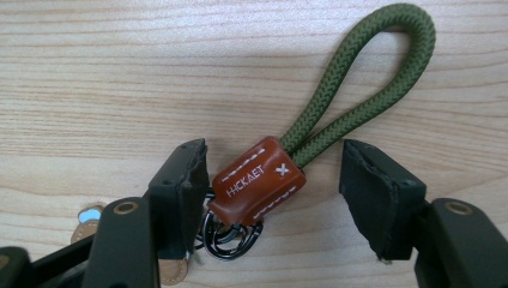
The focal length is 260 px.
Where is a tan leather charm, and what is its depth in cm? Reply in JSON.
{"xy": [264, 178], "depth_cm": 9.4}
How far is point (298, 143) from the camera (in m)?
0.102
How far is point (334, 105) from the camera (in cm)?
10.3
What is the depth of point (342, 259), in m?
0.124
